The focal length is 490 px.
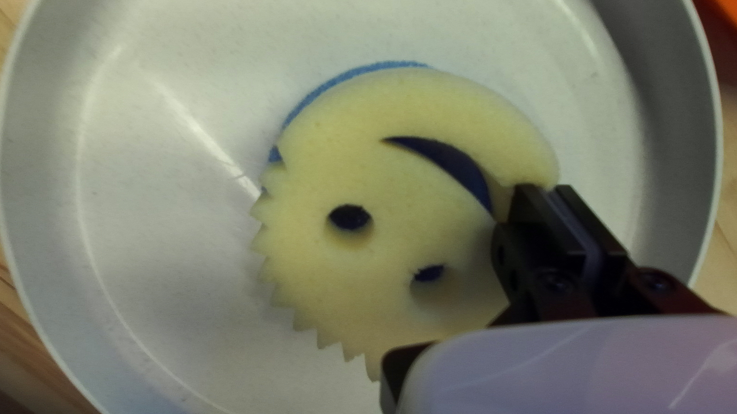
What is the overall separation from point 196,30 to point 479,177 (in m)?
0.106

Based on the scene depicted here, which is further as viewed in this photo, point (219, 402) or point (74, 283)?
point (219, 402)

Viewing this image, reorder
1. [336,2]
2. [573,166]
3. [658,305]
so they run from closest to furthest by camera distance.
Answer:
[658,305] < [336,2] < [573,166]

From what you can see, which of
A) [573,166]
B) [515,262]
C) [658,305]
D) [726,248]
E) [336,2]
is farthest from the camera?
[726,248]

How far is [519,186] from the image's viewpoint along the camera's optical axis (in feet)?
0.493

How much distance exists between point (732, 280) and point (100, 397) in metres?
0.275

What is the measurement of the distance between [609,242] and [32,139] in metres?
0.175

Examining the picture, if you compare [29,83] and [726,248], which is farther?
[726,248]

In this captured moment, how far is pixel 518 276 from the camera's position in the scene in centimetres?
12.9

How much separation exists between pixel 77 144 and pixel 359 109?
10.3 cm

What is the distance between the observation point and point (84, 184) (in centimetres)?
17.4

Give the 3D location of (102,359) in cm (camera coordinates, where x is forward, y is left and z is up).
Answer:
(18.6, 10.5, -6.0)

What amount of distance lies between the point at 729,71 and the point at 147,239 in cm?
23.2

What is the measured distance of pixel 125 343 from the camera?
194mm

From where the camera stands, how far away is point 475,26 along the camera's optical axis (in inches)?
6.89

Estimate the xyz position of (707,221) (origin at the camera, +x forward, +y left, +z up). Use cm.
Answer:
(18.7, -12.5, -0.5)

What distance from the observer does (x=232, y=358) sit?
0.206 m

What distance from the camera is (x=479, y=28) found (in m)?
0.175

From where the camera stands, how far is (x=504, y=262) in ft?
0.467

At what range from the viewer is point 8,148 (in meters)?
0.149

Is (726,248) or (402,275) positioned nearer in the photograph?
(402,275)

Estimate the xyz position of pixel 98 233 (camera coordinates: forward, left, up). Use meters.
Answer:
(0.180, 0.102, -0.010)

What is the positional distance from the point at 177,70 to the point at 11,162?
0.060 m
